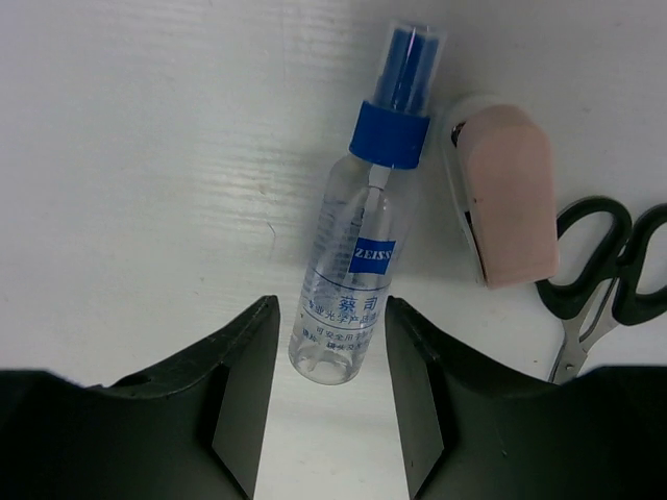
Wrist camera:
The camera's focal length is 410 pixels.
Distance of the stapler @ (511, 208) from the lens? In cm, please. 12
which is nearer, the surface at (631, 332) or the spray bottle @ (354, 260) spray bottle @ (354, 260)
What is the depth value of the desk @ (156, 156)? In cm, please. 16
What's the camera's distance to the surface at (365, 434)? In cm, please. 22
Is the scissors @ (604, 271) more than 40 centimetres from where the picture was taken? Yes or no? No
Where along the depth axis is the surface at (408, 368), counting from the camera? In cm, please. 10
